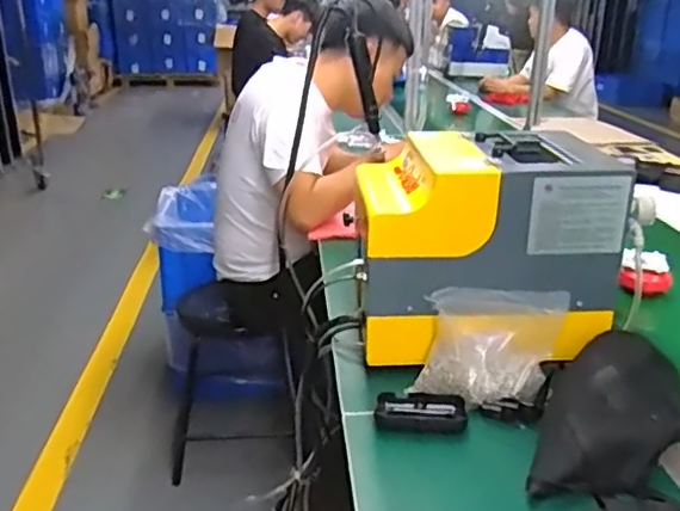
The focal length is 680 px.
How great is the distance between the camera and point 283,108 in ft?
4.496

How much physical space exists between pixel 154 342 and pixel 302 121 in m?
1.297

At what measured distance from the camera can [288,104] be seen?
1.369 metres

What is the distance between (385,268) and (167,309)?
1173 mm

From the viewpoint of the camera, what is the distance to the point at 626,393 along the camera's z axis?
2.677ft

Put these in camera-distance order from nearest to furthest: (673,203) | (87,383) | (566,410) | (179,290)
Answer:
(566,410) < (673,203) < (179,290) < (87,383)

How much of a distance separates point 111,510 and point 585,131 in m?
1.747

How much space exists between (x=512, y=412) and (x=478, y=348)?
0.085 metres

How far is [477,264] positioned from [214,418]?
4.061 feet

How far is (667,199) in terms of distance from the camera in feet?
5.027

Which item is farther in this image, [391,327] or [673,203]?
[673,203]

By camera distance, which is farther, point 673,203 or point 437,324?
point 673,203

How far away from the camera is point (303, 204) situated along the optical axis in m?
1.389

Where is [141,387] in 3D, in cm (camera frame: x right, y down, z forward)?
(-62.0, 41.1, 211.1)

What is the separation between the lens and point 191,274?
1864mm

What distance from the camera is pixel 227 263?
1.581 metres

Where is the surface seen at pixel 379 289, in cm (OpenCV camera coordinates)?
(5.1, 4.4, 87.0)

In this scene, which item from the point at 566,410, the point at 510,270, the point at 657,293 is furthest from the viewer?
the point at 657,293

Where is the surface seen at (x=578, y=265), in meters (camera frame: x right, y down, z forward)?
(0.298, 0.013, 0.847)

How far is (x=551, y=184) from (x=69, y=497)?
1421 mm

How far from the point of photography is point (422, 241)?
0.838 m

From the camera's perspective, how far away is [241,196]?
149.0cm

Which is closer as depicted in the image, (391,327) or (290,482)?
(391,327)
